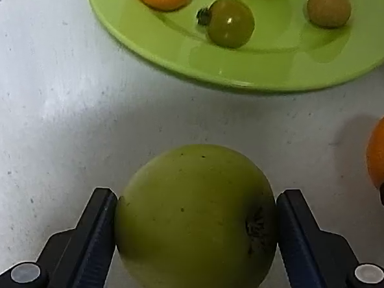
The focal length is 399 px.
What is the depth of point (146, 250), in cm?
9.6
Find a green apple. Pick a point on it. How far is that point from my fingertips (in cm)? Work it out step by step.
Where the fingertips would meet: pixel (195, 200), depth ≈ 13.1 cm
Green apple: pixel (194, 227), depth ≈ 9.4 cm
Forward = object depth - fingertip depth = 9.4 - 13.1 = -3.7 cm
Right of the fingertips ≈ 0.0 cm
Down from the fingertips ≈ -0.3 cm
Distance = sqrt(forward^2 + right^2 + down^2) = sqrt((-3.7)^2 + 0.0^2 + (-0.3)^2) = 3.7 cm
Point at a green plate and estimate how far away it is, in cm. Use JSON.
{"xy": [369, 39], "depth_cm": 22.7}
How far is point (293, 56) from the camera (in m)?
0.218
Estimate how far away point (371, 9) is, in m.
0.250
